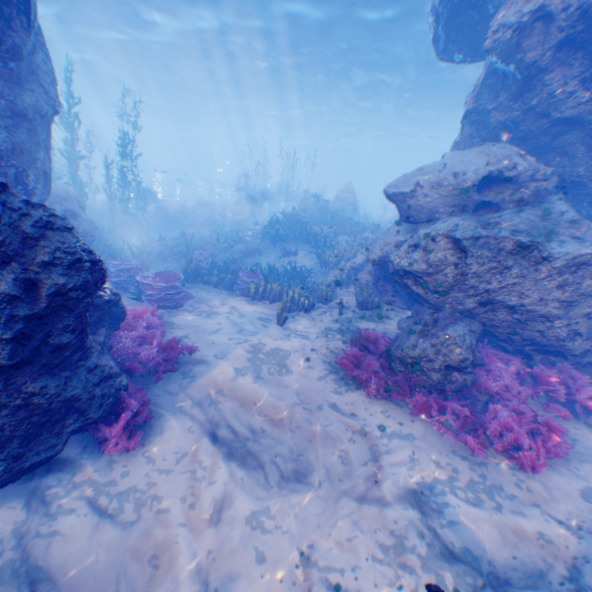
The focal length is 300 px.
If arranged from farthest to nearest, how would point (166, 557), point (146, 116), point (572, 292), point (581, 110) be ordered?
point (146, 116), point (581, 110), point (572, 292), point (166, 557)

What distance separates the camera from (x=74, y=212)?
974cm

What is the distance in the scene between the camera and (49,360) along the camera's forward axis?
3742 mm

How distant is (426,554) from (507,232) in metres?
6.17

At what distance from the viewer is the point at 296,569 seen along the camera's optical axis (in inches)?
146

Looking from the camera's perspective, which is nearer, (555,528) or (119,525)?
(119,525)

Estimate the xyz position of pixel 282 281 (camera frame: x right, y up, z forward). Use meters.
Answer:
(-0.54, 0.57, 11.86)

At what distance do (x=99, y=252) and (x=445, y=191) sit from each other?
12.2 metres

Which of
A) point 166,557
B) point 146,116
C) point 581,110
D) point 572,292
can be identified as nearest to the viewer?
point 166,557

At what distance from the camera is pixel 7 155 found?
19.1 ft

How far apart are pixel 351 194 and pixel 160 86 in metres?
25.5

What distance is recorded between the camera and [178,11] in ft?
57.0

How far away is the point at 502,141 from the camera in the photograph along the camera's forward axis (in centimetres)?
854

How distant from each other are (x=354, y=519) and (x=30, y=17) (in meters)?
9.86

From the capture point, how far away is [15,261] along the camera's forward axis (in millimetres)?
3326

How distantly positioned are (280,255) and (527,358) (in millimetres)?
10638

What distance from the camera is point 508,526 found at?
4348 mm

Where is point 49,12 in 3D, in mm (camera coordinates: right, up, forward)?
(-15941, 18333, 19141)

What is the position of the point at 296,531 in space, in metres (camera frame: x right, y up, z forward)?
(0.01, -3.26, 4.09)

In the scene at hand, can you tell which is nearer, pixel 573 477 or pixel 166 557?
pixel 166 557

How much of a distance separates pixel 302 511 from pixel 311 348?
12.5 feet

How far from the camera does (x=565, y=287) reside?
233 inches

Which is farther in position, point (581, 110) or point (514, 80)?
point (514, 80)
